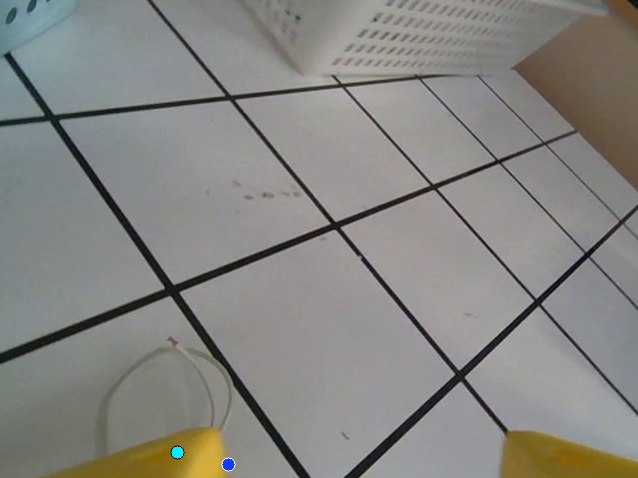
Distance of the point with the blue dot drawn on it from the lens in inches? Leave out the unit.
7.1
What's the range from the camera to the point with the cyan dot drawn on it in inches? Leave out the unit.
3.2
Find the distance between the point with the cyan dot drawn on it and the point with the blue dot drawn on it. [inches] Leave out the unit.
4.3
